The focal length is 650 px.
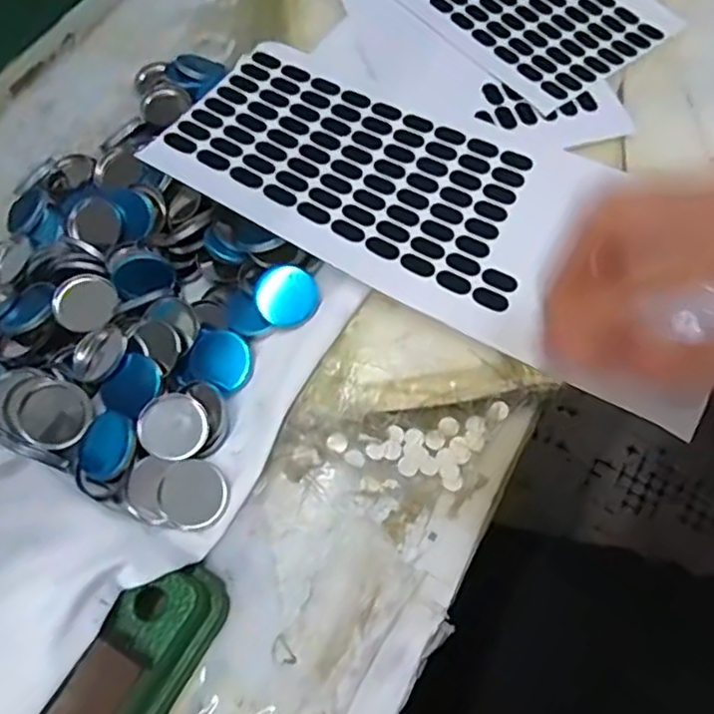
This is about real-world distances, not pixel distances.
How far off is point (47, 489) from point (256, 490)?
9.0 centimetres

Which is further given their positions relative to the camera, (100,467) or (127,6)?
(127,6)

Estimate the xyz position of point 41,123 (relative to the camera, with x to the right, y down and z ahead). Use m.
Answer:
(-0.210, -0.156, 0.431)

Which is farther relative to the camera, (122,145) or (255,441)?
(122,145)

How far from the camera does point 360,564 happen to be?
293 millimetres

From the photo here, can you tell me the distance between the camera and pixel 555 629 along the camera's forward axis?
0.432m

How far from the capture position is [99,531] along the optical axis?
0.268 meters

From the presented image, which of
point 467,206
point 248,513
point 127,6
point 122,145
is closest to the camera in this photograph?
point 248,513

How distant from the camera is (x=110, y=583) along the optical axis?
26.0 centimetres

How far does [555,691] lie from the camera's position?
0.410 metres

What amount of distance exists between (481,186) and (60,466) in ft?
0.828

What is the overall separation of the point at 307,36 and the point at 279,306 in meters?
0.205

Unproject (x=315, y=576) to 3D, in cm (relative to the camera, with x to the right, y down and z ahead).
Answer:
(-1.9, 9.9, 29.1)

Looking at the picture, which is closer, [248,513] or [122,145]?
[248,513]

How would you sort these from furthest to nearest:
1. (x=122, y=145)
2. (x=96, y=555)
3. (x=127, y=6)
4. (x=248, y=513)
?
(x=127, y=6)
(x=122, y=145)
(x=248, y=513)
(x=96, y=555)

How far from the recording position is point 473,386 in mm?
307

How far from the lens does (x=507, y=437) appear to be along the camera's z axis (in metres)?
0.309

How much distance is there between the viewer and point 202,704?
0.268 metres

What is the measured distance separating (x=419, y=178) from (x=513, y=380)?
0.402 feet

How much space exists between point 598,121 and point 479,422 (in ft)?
0.633

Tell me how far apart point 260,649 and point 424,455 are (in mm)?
111

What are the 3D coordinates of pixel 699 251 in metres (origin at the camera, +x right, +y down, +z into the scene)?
(0.111, -0.034, 0.210)

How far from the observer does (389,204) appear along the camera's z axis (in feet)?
1.118
